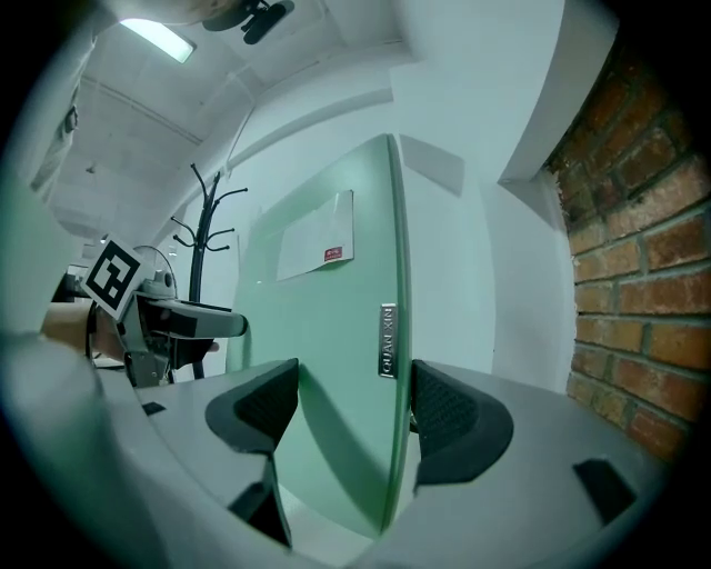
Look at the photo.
please estimate depth for pixel 447,278
(in m) Answer: 0.452 m
Between pixel 339,377 and pixel 273,176, which is further from where the shot was taken? Answer: pixel 273,176
Quick check: how far is pixel 198,272 from pixel 460,217 (m)? Answer: 1.045 m
Can you tell how much farther the camera is from pixel 198,272 than from pixel 480,266 (m)? Answer: 0.243 m
I'd like the distance from the camera to pixel 403,361. (in m) Answer: 0.071 m
How much distance lies between pixel 339,377 and pixel 480,266, point to point (m)? Answer: 0.413 m
Is distance camera to pixel 460,217 smaller than 0.2 m? Answer: no
Let me check the distance from pixel 273,176 to pixel 403,361. (in m) Answer: 1.066 m
